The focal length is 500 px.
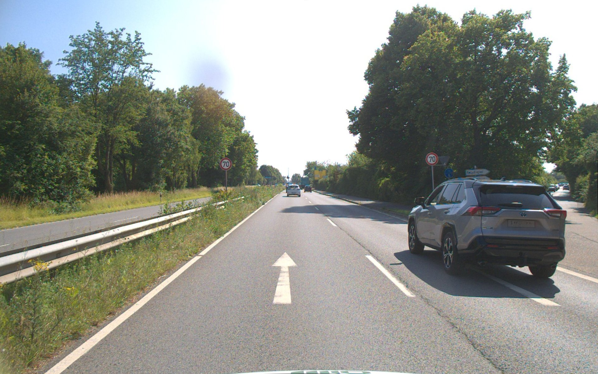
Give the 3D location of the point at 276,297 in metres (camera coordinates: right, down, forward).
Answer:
(-0.39, 1.52, 7.03)

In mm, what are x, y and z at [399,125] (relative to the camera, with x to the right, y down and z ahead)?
(7665, -4496, 40538)

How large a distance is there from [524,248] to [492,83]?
26564mm

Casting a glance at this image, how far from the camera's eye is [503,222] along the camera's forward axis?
729cm

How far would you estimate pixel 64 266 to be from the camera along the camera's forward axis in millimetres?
6480

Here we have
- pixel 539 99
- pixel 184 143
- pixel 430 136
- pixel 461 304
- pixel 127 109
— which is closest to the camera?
pixel 461 304

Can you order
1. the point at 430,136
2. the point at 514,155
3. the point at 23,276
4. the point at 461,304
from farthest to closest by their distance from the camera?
the point at 430,136, the point at 514,155, the point at 461,304, the point at 23,276

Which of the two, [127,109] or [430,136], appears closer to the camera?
[430,136]

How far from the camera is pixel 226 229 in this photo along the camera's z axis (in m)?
14.7

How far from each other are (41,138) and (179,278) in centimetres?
2553

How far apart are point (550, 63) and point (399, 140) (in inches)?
473

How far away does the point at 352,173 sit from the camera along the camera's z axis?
6818 cm

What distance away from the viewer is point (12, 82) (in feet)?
96.2

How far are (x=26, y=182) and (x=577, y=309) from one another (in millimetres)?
28862

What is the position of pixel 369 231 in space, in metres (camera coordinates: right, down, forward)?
(2.27, 1.54, 17.31)

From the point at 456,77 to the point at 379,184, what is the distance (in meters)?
17.5

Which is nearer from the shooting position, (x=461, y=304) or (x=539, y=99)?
(x=461, y=304)

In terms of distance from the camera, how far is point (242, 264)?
994cm

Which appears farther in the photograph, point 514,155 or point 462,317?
point 514,155

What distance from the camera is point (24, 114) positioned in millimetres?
28832

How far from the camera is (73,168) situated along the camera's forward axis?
3169 centimetres

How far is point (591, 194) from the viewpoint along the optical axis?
51076mm

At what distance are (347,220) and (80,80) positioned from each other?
106 ft
